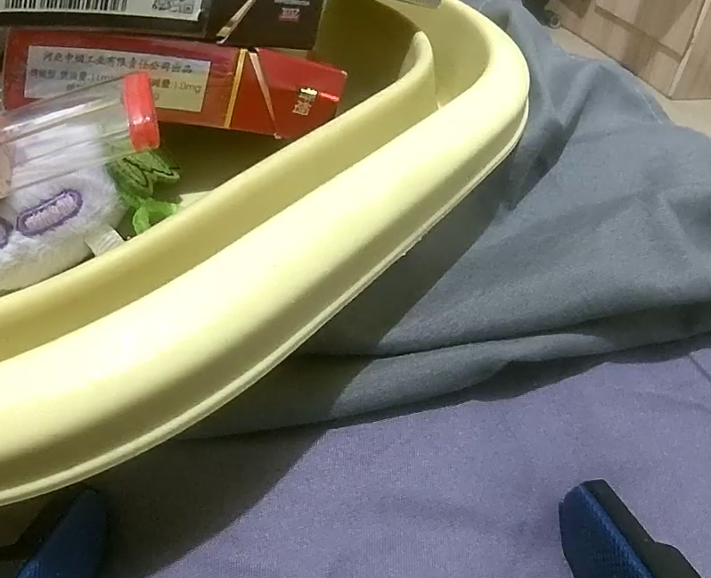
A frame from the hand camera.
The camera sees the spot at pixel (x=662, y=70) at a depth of 58.6 inches.
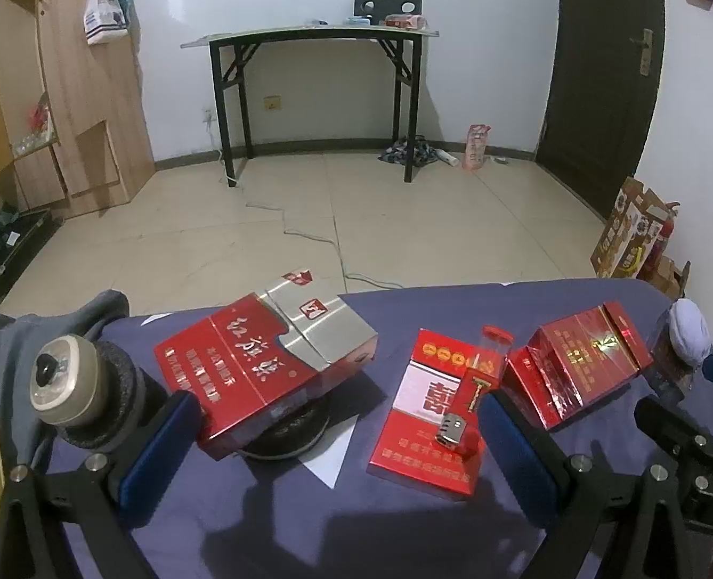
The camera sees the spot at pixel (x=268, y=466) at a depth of 6.8 inches.
